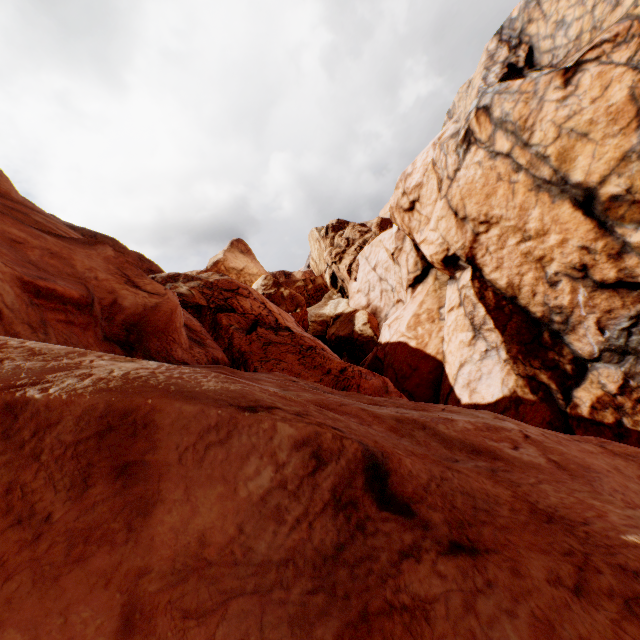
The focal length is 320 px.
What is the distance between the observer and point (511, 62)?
15.1 metres

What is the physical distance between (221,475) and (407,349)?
21.1 m

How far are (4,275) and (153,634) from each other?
6.70 m

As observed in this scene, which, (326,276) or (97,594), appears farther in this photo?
(326,276)

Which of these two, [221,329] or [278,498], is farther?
[221,329]

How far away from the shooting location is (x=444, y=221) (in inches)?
734

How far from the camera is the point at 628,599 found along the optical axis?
2.22 metres

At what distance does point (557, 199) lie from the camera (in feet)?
45.8

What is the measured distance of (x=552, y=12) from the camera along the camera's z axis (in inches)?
539

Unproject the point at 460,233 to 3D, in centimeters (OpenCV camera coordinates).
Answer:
(790, -486, 1798)

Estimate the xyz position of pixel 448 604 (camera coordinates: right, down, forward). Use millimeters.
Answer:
(821, 1818, 2045)

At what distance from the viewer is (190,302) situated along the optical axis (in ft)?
60.4

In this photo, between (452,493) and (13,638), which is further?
(452,493)

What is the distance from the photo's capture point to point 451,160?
1769 centimetres

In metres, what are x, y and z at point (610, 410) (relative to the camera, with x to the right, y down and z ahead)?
(12.28, 3.83, 13.53)

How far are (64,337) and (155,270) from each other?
32973 mm

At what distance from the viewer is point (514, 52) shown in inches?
599

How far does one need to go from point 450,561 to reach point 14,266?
844cm

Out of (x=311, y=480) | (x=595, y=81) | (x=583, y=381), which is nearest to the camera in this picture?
(x=311, y=480)

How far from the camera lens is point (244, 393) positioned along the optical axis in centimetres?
257

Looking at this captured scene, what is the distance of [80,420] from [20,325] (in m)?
5.49

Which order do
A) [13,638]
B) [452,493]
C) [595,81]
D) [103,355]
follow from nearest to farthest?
[13,638] → [103,355] → [452,493] → [595,81]

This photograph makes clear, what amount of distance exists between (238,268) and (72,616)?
5750cm
